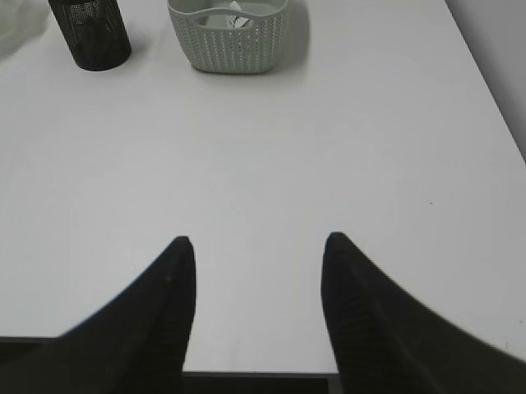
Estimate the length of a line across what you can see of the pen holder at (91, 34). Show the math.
Real size ≈ 7.5 cm
Opposite edges: (65, 39), (122, 20)
Size in pixels = √((122 − 65)² + (39 − 20)²) = 60 px
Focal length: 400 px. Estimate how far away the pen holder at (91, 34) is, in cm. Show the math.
Depth = focal length × real size ÷ size in pixels = 400 × 7.5 ÷ 60 = 50.0 cm
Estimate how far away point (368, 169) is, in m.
0.424
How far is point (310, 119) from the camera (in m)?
0.472
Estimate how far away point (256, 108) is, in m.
0.487
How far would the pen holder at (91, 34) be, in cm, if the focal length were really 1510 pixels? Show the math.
Depth = focal length × real size ÷ size in pixels = 1510 × 7.5 ÷ 60 = 188.8 cm
